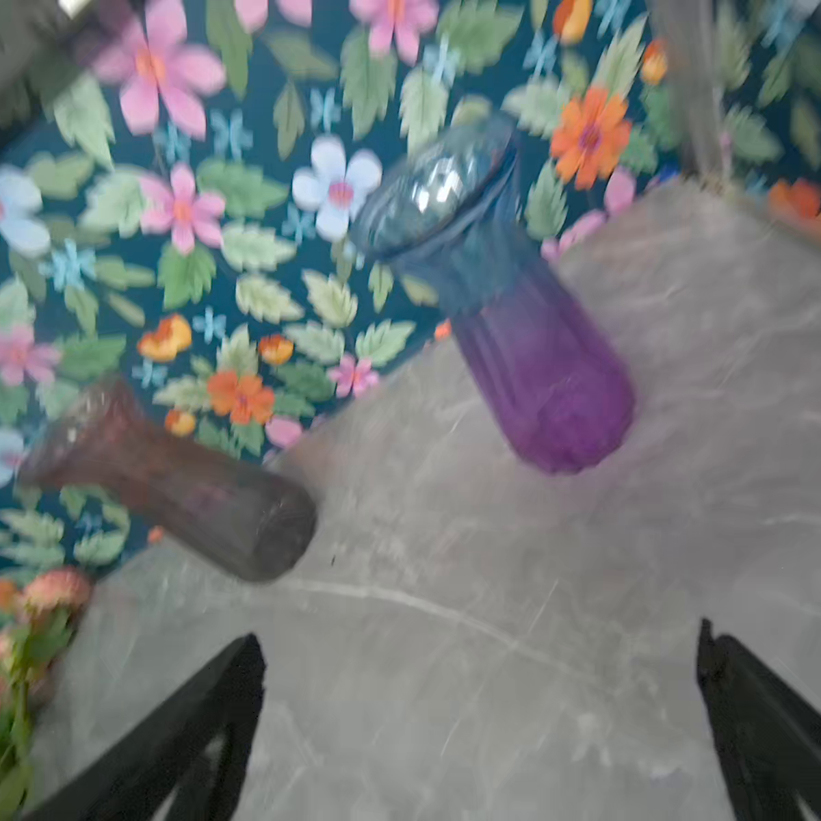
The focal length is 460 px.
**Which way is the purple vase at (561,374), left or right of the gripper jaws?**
right

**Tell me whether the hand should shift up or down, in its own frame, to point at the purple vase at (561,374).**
down

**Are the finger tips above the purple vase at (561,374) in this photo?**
no

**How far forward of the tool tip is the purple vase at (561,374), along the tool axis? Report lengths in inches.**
~7.8 inches

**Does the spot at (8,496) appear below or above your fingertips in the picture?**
above

